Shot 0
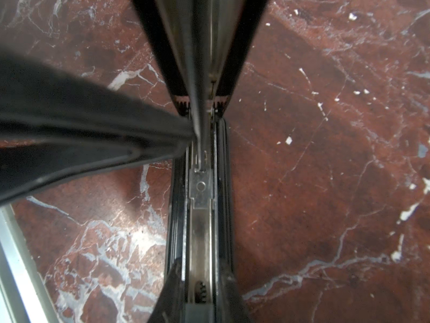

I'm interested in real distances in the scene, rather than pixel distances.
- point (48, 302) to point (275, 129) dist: 181 mm
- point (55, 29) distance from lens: 165 mm
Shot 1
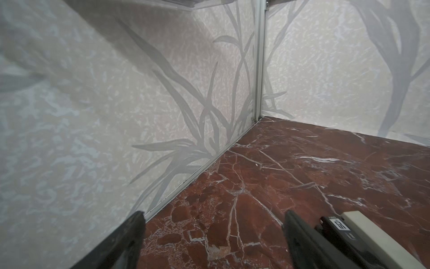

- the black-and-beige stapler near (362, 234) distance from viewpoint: 199 mm
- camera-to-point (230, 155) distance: 424 mm
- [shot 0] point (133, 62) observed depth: 151 mm
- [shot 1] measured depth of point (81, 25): 208 mm
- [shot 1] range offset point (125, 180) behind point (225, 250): 69 mm
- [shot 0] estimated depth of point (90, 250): 111 mm
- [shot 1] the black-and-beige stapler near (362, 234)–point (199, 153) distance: 357 mm
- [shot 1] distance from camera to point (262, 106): 666 mm
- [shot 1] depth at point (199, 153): 455 mm
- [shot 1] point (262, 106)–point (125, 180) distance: 569 mm
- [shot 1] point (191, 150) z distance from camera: 424 mm
